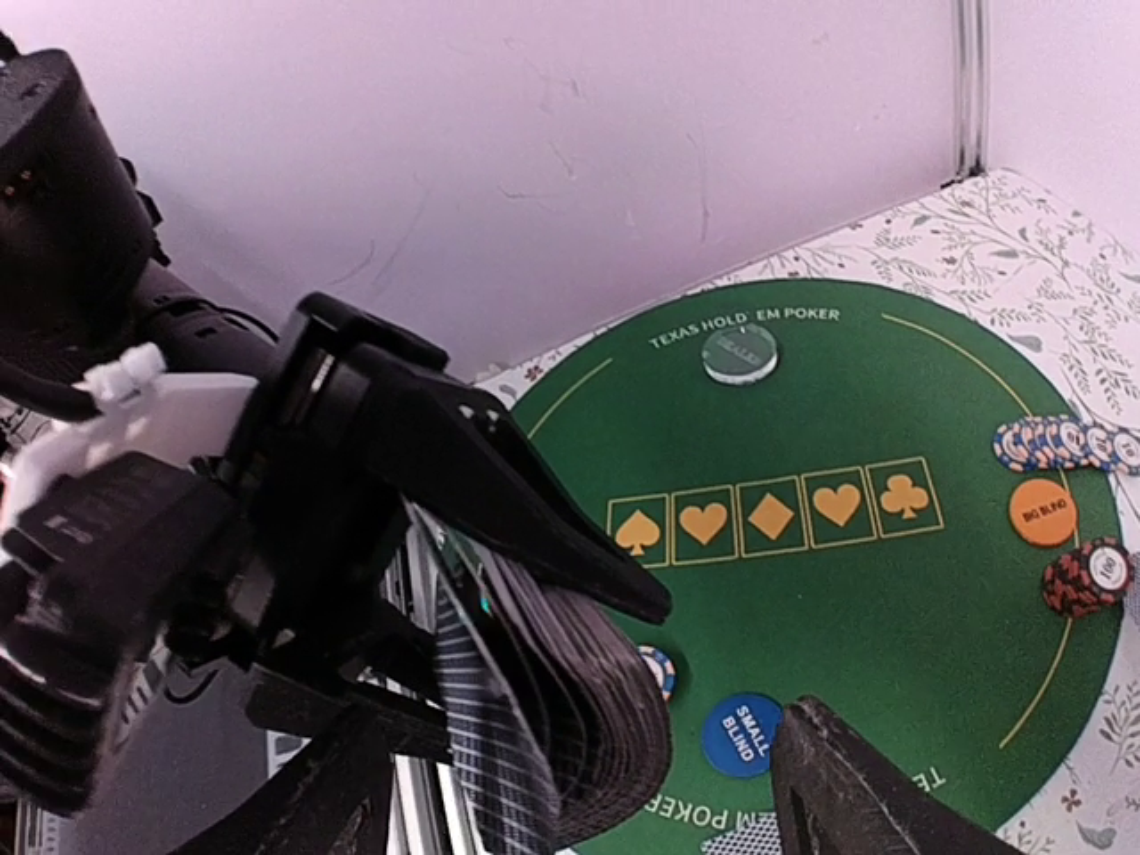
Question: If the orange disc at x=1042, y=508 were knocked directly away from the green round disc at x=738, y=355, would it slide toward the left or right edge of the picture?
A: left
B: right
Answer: B

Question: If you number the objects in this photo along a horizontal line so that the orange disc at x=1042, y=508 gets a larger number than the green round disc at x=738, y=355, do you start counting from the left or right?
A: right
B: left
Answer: B

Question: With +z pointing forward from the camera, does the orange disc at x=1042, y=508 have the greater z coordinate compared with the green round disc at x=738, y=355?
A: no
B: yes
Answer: A

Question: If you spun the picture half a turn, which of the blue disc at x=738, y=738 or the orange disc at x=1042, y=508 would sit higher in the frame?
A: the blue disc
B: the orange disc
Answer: A

